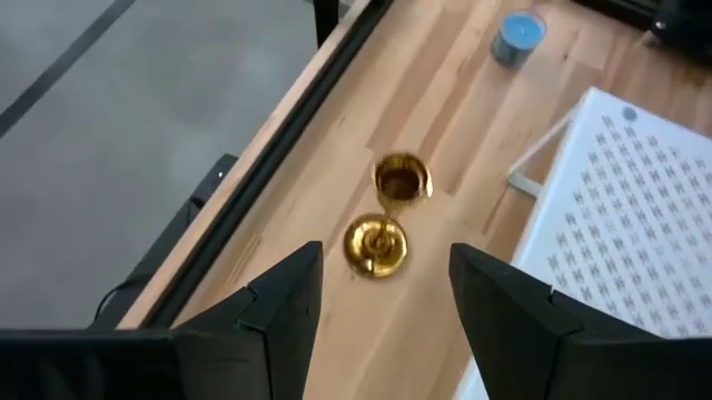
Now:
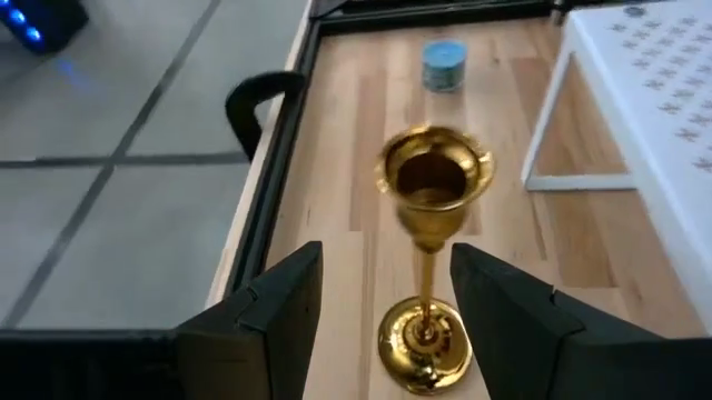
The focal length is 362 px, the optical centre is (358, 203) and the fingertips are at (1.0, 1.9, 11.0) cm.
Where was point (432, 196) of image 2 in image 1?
[399, 185]
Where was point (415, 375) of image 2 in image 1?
[360, 262]
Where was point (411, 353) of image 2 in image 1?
[362, 248]
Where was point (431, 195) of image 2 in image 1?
[399, 184]
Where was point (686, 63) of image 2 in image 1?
[619, 173]
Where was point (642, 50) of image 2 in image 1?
[604, 147]
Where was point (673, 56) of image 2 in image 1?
[617, 163]
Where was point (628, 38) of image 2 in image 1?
[604, 132]
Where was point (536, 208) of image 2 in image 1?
[504, 197]
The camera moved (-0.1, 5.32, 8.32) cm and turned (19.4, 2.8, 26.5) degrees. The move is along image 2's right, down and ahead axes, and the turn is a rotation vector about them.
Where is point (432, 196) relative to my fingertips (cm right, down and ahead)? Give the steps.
Match in image 1: (399, 185)
Lens distortion: small
With the camera's turn undone = (399, 185) rotated by (-19.4, -2.8, -26.5) degrees = (399, 293)
Disparity in y = 293 - 196 = 97 px
Pixels from centre = 293 - 203 = 90 px
Depth = (focal length * move down - pixels from centre * move ahead) / disparity = (362 * 5.32 - 90 * 8.32) / 97 = (1925.84 - 748.8) / 97 = 1177.04 / 97 = 12.1 cm
Right of the camera = (x - centre x) * depth / focal length = (432 - 358) * 12.1 / 362 = 2.5 cm
Down from the camera = (y - centre y) * depth / focal length = (196 - 203) * 12.1 / 362 = -0.2 cm
Offset = (right, down, depth) - fingertips = (2.5, -0.2, 12.1) - (1.0, 1.9, 11.0) = (1.5, -2.1, 1.1) cm
Is that point where the fingertips would close? no
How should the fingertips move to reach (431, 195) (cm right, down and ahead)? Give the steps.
Match in image 1: (399, 184)
Lens distortion: small
With the camera's turn undone = (399, 184) rotated by (-19.4, -2.8, -26.5) degrees = (398, 292)
Disparity in y = 292 - 195 = 97 px
Pixels from centre = 292 - 203 = 89 px
Depth = (focal length * move down - pixels from centre * move ahead) / disparity = (362 * 5.32 - 89 * 8.32) / 97 = (1925.84 - 740.48) / 97 = 1185.36 / 97 = 12.2 cm
Right of the camera = (x - centre x) * depth / focal length = (431 - 358) * 12.2 / 362 = 2.5 cm
Down from the camera = (y - centre y) * depth / focal length = (195 - 203) * 12.2 / 362 = -0.3 cm
Offset = (right, down, depth) - fingertips = (2.5, -0.3, 12.2) - (1.0, 1.9, 11.0) = (1.5, -2.2, 1.2) cm
Is that point where the fingertips would close? no
